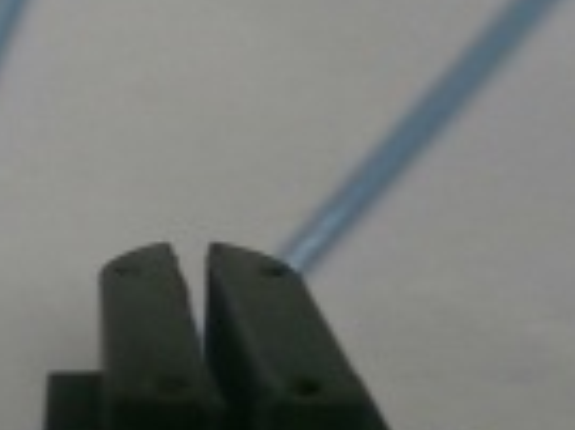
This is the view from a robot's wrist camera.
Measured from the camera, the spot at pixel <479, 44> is 160 millimetres away.
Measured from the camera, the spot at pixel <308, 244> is 147 millimetres away.
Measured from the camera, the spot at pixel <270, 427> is 72 millimetres away.
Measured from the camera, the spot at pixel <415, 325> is 145 millimetres away.
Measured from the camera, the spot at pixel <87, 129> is 152 millimetres away.
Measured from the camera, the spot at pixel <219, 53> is 158 millimetres away.
